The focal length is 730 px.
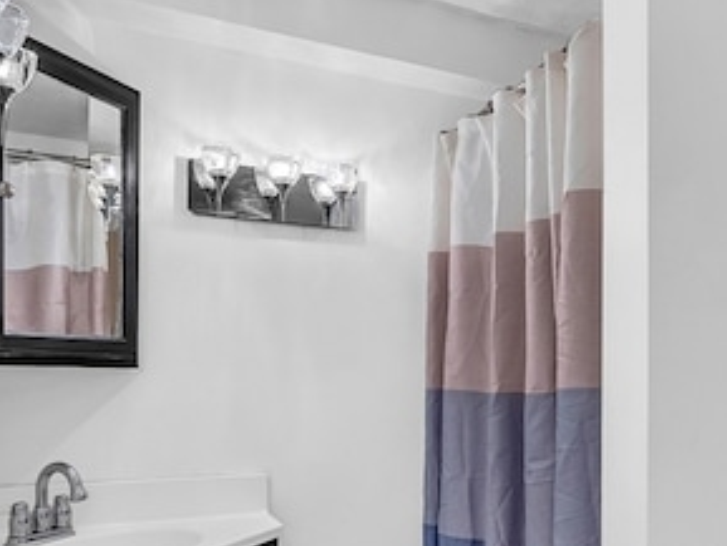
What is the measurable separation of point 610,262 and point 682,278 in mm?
155

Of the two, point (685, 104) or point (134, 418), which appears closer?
point (685, 104)

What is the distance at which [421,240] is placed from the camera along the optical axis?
2.57 metres

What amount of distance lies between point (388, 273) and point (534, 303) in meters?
0.79

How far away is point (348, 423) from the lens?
2427 mm

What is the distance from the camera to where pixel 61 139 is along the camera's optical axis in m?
2.11

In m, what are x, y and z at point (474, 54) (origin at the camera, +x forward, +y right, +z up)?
(2.60, 0.40, 0.75)

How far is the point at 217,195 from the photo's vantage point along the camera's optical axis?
2.35 m

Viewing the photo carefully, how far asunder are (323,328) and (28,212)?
0.85 m

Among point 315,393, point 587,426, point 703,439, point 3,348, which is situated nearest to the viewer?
point 703,439

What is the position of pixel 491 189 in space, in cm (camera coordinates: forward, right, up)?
(219, 39, 24)

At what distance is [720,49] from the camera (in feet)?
4.70

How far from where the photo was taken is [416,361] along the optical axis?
2514mm

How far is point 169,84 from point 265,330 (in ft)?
2.51

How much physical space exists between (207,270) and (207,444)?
0.52 metres

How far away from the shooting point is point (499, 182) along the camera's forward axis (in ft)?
6.89

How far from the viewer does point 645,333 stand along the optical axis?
1313 mm

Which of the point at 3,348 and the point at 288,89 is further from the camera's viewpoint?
the point at 288,89

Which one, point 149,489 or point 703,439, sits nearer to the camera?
point 703,439

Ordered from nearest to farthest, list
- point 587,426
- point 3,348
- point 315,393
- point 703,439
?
point 703,439, point 587,426, point 3,348, point 315,393

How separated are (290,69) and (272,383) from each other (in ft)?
3.27

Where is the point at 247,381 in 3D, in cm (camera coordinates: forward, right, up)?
(235, -34, -34)

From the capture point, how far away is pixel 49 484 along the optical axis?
212cm
